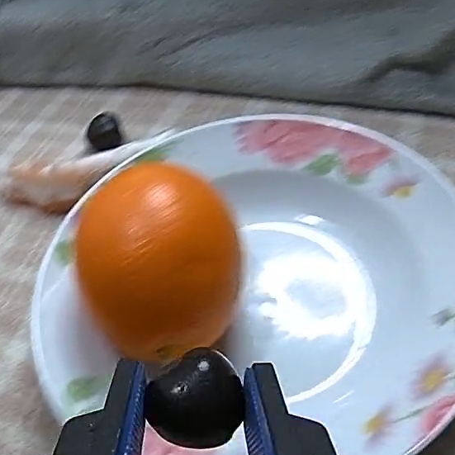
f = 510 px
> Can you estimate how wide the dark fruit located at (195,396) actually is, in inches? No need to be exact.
about 1 inch
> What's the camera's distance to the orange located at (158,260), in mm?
about 160 millimetres
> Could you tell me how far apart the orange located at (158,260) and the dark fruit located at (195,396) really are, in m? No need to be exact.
about 0.06 metres
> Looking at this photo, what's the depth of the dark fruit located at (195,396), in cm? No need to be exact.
about 11 centimetres
